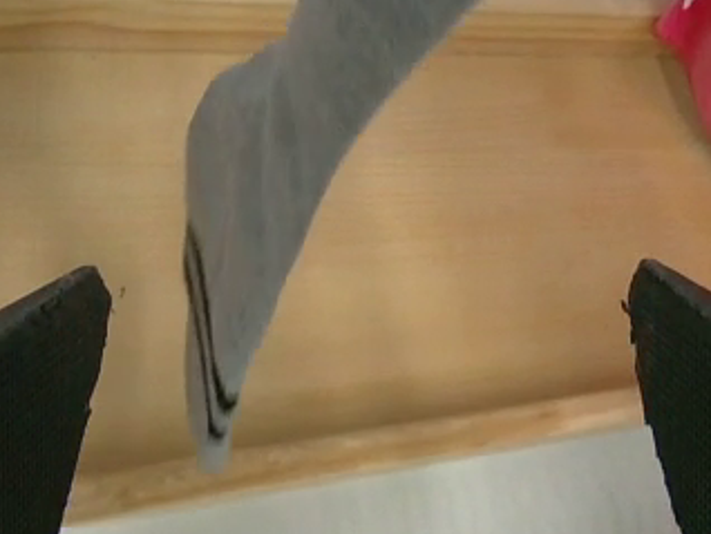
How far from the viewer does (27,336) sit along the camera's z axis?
11.9 centimetres

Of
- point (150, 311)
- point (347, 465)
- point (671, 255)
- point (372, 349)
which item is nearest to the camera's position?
point (347, 465)

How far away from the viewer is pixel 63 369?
0.132 metres

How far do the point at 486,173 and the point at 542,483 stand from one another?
0.164m

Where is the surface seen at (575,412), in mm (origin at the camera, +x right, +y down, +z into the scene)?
(99, 64, 400)

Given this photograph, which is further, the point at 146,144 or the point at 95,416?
the point at 146,144

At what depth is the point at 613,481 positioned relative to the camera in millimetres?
454

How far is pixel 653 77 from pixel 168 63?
304 millimetres

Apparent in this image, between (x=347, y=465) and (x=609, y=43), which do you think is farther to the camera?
(x=609, y=43)

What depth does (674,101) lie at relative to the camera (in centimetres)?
54.3

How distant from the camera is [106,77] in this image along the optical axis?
42.5 centimetres

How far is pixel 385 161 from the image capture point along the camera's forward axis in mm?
462

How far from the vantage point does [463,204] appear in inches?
18.52

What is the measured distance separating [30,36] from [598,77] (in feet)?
1.074

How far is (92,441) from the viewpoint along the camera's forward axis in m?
0.375

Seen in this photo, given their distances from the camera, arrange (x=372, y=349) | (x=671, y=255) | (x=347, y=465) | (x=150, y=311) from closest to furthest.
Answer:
(x=347, y=465) < (x=150, y=311) < (x=372, y=349) < (x=671, y=255)

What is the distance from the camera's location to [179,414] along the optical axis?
390 millimetres

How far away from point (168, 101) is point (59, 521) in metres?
0.325

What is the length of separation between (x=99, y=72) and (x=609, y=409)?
0.290 meters

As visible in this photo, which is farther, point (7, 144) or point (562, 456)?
point (562, 456)

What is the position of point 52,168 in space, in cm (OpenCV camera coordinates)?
(-14.0, -4.6, 40.3)

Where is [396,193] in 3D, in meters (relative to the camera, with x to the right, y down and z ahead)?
(0.022, -0.039, 0.459)
